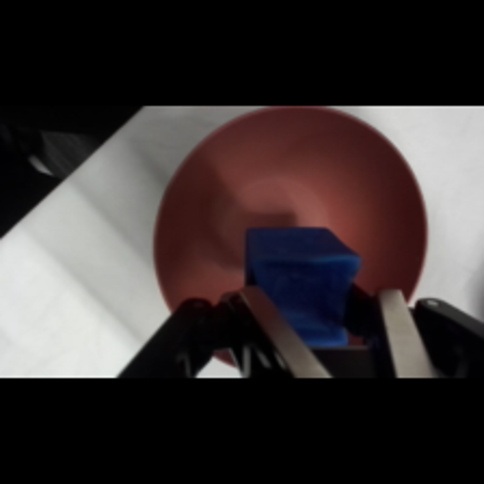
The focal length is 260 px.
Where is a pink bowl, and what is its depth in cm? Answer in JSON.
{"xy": [273, 167], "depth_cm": 20.2}
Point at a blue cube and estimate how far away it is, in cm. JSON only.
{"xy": [310, 275], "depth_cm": 12.4}
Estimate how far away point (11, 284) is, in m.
0.21
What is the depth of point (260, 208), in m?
0.21
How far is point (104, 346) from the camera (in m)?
0.23
